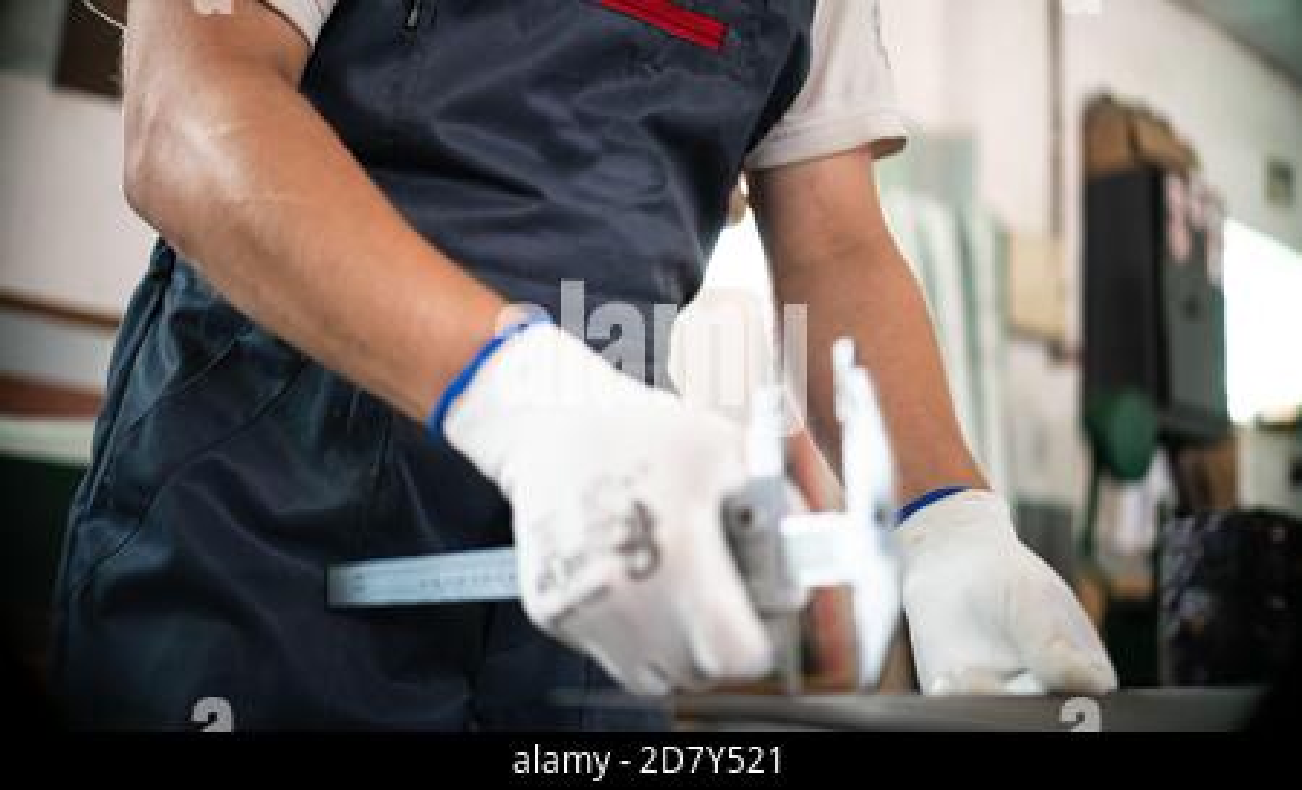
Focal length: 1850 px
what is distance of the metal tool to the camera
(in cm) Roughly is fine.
Approximately 85 cm.
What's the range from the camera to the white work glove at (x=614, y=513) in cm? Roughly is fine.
Approximately 82 cm.
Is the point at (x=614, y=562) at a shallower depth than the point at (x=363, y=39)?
Yes.
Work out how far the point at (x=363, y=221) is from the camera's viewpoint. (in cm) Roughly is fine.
Approximately 90 cm.
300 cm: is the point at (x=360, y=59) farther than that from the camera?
No.
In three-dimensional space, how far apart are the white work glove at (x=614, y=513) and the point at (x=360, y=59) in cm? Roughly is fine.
Approximately 38 cm.
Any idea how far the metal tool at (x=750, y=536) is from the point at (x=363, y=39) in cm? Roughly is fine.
Approximately 40 cm.
